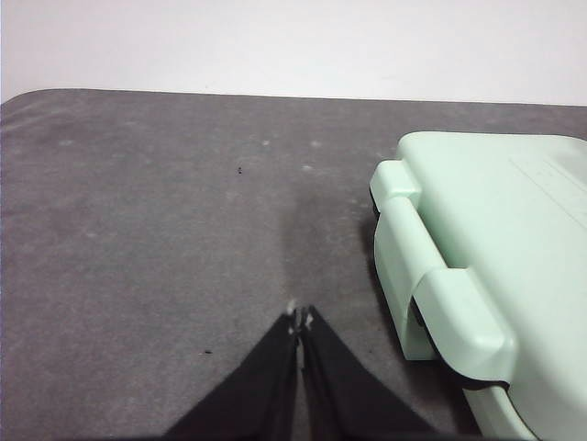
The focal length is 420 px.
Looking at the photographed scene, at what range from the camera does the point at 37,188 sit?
15.67 inches

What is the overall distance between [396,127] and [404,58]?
0.517ft

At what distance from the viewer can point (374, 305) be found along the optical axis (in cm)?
29.4

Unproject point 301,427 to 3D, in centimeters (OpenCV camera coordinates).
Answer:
(0.1, 10.8, 21.9)

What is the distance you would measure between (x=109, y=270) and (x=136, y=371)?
9.7 centimetres

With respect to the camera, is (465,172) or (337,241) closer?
(465,172)

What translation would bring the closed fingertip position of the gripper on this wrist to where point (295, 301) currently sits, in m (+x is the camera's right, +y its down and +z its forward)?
(-0.004, 0.027, 0.170)

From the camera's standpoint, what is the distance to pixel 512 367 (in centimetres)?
17.0

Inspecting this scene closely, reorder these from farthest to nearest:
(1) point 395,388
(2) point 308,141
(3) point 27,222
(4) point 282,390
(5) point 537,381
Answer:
(2) point 308,141 → (3) point 27,222 → (1) point 395,388 → (5) point 537,381 → (4) point 282,390

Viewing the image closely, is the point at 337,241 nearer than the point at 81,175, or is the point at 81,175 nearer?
the point at 337,241

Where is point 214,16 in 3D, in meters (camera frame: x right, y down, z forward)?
(-0.128, -0.304, 0.622)

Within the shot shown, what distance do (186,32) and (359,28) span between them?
26.3 cm

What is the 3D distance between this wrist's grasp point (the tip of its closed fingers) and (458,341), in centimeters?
8.7

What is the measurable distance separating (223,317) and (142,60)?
521 mm

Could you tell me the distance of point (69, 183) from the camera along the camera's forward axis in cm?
41.0

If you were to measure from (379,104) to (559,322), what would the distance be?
0.561 metres

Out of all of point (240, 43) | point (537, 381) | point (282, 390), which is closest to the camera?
point (282, 390)

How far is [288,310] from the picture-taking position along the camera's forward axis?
0.277 m

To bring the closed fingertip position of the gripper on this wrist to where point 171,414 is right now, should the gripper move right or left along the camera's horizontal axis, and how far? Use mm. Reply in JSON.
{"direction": "left", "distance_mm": 69}

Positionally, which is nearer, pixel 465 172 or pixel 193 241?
pixel 465 172

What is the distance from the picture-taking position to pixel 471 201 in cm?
24.4

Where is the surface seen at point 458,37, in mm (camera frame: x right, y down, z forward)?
(252, -293, 668)

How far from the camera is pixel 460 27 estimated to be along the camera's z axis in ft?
2.164

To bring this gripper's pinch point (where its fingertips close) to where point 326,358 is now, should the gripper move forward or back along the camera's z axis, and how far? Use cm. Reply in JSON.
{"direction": "back", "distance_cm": 3.5}

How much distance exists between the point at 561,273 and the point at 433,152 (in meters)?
0.136

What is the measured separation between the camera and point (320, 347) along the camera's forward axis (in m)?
0.093

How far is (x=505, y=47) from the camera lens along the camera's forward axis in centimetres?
68.3
